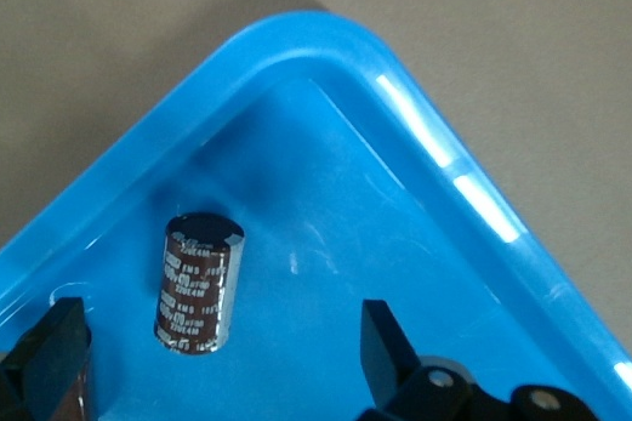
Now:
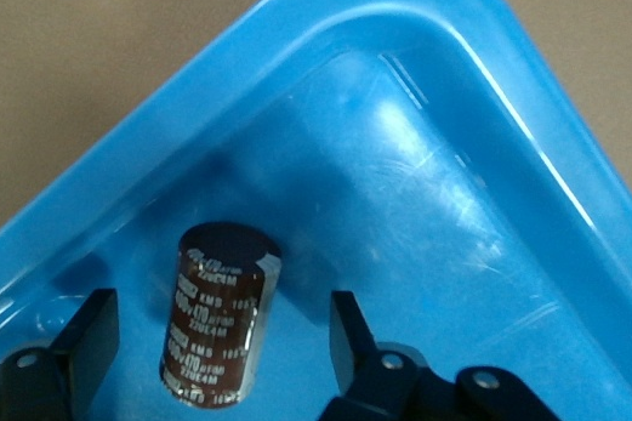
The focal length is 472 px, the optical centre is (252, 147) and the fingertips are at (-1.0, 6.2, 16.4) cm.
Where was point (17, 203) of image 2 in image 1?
[35, 204]
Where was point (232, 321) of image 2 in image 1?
[208, 284]
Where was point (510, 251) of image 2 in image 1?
[423, 226]
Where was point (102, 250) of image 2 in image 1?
[106, 237]
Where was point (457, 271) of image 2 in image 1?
[384, 243]
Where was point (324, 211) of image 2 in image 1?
[276, 200]
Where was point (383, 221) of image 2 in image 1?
[324, 206]
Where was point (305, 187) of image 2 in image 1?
[260, 182]
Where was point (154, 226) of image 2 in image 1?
[146, 217]
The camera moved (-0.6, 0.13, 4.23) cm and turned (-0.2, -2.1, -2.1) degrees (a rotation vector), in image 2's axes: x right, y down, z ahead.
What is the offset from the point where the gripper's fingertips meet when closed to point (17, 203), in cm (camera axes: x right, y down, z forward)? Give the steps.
Same point in image 1: (35, 204)
Lens distortion: small
With the camera's turn undone = (35, 204) rotated by (0.2, 2.1, 2.1) degrees = (54, 194)
Disparity in x = 54 - 17 = 37 px
Pixels from centre = 54 - 252 = -198 px
Depth = (focal length · move right - pixels from centre · move ahead) / disparity = (472 · (-0.6) - (-198) · 4.23) / 37 = (-283.2 - (-837.54)) / 37 = 554.34 / 37 = 15.0 cm
Right of the camera = (x - centre x) · depth / focal length = (17 - 252) · 15.0 / 472 = -7.5 cm
Down from the camera = (y - centre y) · depth / focal length = (203 - 147) · 15.0 / 472 = 1.8 cm
Offset = (right, down, depth) - fingertips = (-7.5, 1.8, 15.0) - (-1.0, 6.2, 16.4) = (-6.5, -4.4, -1.4) cm
Would the fingertips close on that exact spot? no
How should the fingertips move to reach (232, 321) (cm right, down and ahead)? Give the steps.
Same point in image 1: (208, 284)
Lens distortion: small
With the camera's turn undone = (208, 284) rotated by (0.2, 2.1, 2.1) degrees = (220, 280)
Disparity in y = 280 - 321 = -41 px
Pixels from centre = 280 - 147 = 133 px
Depth = (focal length · move down - pixels from centre · move ahead) / disparity = (472 · 0.13 - 133 · 4.23) / (-41) = (61.36 - 562.59) / (-41) = -501.23 / (-41) = 12.2 cm
Right of the camera = (x - centre x) · depth / focal length = (232 - 252) · 12.2 / 472 = -0.5 cm
Down from the camera = (y - centre y) · depth / focal length = (321 - 147) · 12.2 / 472 = 4.5 cm
Offset = (right, down, depth) - fingertips = (-0.5, 4.5, 12.2) - (-1.0, 6.2, 16.4) = (0.5, -1.7, -4.2) cm
Would the fingertips close on that exact spot? no
